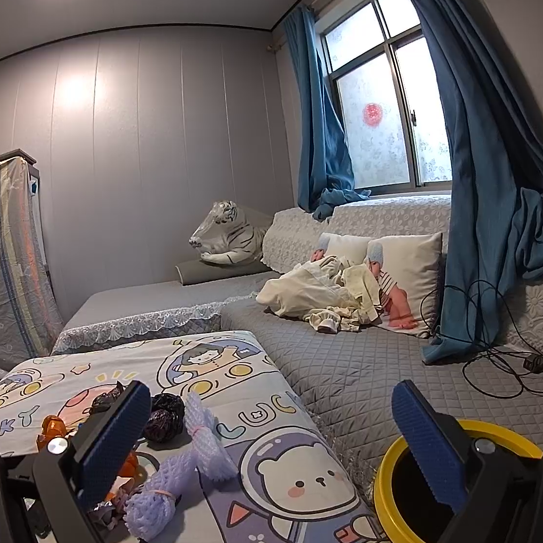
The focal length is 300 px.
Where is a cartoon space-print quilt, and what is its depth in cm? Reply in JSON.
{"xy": [287, 533], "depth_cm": 22.2}
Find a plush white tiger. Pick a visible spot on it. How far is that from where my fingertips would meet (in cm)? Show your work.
Where the fingertips would meet: pixel (275, 379), depth ≈ 12.9 cm
Plush white tiger: pixel (225, 239), depth ≈ 234.4 cm
Ahead = object depth − fingertip depth = 234.4 − 12.9 = 221.5 cm
Right of the fingertips ≈ -37.7 cm
Down from the fingertips ≈ -50.4 cm
Total distance = √(ahead² + right² + down²) = √(221.5² + (-37.7)² + (-50.4)²) = 230.3 cm
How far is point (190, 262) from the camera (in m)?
2.303
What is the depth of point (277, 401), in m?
0.466
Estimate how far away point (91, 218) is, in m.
2.043
